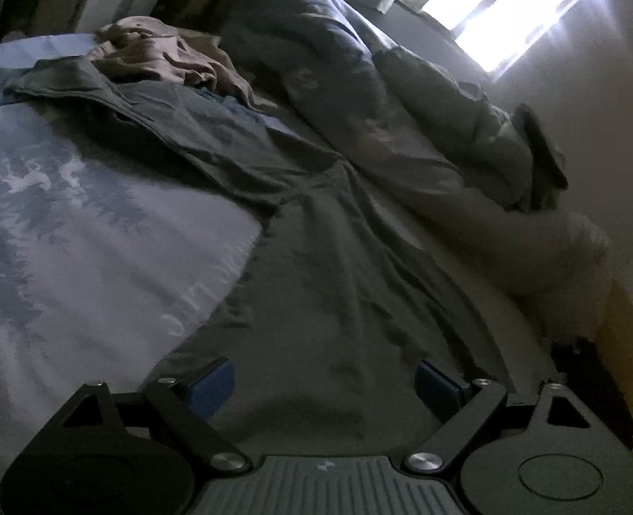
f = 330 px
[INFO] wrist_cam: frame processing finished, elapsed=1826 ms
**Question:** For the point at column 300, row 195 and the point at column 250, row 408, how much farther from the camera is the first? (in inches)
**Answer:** Seen from the camera, the point at column 300, row 195 lies further off than the point at column 250, row 408 by about 8.5 inches.

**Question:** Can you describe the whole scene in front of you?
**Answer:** I'm looking at a dimly lit bed with a patterned pale sheet and rumpled bedding. A dark greyish-green piece of clothing is spread across it, with a tan, crumpled cloth further back. Daylight comes in from the upper right, and my gripper is at the bottom of the view.

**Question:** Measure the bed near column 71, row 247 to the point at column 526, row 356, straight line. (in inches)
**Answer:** Straight-line distance, the bed near column 71, row 247 to the point at column 526, row 356: 35.8 inches.

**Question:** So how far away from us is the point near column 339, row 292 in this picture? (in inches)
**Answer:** The distance between the lens and the point near column 339, row 292 is 13.4 inches.

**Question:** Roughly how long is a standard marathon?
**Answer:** About 42.2 kilometres

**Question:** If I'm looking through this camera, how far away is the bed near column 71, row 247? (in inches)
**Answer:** The distance between the lens and the bed near column 71, row 247 is 8.3 inches.

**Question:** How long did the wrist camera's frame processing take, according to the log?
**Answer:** The frame processing took 1826 ms.

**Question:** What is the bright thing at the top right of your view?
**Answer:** It looks like a window with daylight coming through it.

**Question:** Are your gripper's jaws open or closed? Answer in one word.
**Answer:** Open

